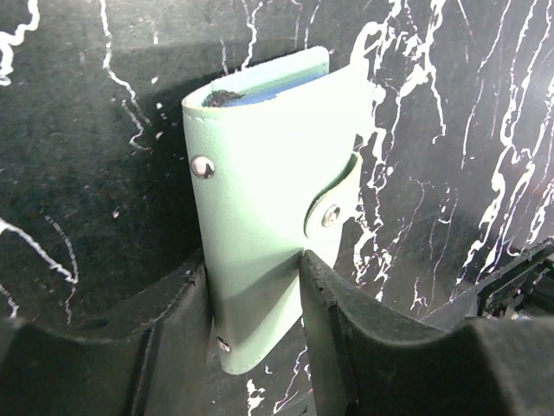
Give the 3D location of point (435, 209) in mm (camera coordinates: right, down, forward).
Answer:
(100, 1, 240)

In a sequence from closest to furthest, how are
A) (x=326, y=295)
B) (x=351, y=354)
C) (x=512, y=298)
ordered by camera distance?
(x=351, y=354) → (x=326, y=295) → (x=512, y=298)

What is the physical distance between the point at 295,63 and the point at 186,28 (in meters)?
0.04

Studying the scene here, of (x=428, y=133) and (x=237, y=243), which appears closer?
(x=237, y=243)

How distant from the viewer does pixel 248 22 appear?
0.395 ft

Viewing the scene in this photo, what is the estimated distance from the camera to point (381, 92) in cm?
16.8

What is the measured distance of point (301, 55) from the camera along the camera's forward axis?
0.13 meters

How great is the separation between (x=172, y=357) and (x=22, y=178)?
0.218 ft

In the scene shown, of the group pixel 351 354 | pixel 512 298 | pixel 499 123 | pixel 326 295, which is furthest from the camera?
pixel 512 298

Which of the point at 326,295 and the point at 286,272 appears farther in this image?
the point at 286,272

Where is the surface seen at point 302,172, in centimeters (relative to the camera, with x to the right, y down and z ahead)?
(0.8, -1.1, 12.0)

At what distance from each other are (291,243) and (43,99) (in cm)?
8.5

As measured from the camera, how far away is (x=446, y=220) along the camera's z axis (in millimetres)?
255

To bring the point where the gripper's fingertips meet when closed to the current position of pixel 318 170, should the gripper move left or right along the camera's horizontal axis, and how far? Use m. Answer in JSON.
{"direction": "right", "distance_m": 0.023}

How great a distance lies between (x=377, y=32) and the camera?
0.503ft

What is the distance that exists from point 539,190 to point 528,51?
0.500ft

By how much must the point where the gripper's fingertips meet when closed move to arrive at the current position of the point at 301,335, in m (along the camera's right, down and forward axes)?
(0.022, 0.053, 0.062)

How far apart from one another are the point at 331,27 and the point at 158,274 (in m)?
0.11

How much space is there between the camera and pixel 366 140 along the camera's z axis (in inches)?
6.92

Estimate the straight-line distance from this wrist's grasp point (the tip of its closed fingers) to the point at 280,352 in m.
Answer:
0.08

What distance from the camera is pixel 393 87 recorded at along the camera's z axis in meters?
0.17

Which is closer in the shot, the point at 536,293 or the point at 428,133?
the point at 428,133

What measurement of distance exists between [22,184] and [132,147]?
0.104ft

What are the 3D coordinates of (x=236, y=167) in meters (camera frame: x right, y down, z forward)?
(-0.011, -0.011, 0.105)

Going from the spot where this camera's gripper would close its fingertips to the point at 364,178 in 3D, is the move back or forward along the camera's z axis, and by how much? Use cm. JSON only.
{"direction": "forward", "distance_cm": 3.8}

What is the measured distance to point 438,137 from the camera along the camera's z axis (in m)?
0.21

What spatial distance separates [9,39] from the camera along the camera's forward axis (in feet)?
0.29
